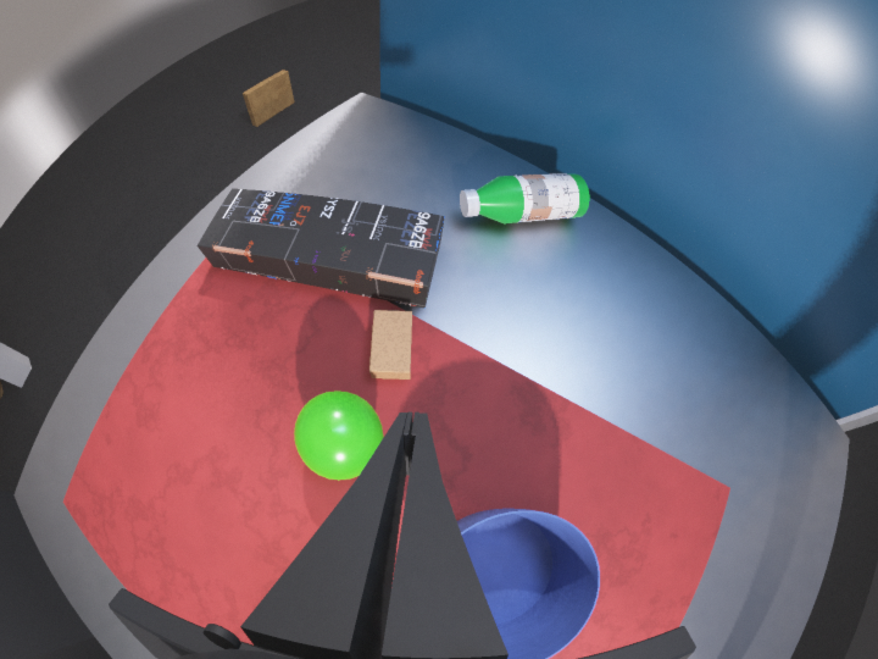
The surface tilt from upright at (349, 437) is 65 degrees.
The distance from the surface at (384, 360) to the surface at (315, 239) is 133 mm.
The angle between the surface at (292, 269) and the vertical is 0 degrees.
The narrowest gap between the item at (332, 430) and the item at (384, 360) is 26 mm.
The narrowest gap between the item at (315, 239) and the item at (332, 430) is 102 mm.
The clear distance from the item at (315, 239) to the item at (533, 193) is 33 mm.
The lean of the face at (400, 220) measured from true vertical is 90 degrees.
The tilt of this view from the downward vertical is 23 degrees.
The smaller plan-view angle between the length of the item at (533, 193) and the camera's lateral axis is 14 degrees.
